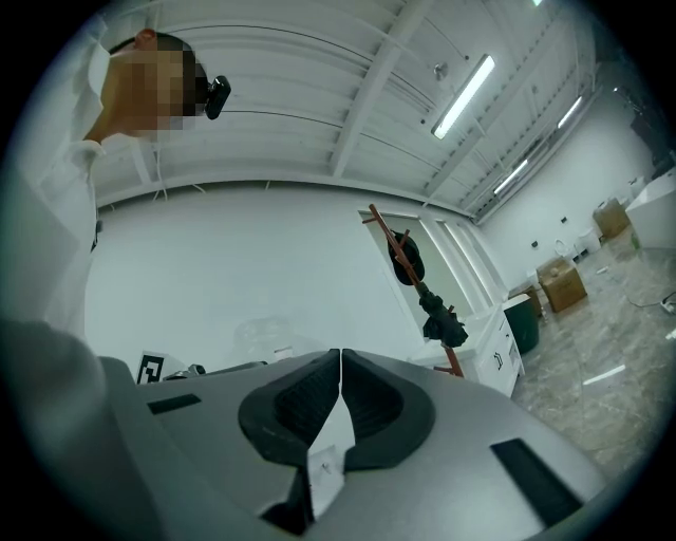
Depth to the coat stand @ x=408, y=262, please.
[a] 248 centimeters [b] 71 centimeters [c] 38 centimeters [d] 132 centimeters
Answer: b
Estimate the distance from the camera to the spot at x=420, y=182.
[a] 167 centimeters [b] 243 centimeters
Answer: b
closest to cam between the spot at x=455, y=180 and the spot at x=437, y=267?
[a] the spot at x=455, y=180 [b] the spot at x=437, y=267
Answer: b
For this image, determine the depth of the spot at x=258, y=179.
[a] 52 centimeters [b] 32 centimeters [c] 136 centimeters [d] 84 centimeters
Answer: c
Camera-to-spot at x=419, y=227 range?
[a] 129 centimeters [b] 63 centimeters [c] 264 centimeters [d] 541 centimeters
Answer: c
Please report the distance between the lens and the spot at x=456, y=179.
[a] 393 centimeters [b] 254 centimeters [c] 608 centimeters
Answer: b
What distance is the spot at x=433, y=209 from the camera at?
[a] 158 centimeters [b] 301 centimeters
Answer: b
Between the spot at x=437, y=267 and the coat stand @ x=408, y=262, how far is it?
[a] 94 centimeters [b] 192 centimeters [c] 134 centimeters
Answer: b
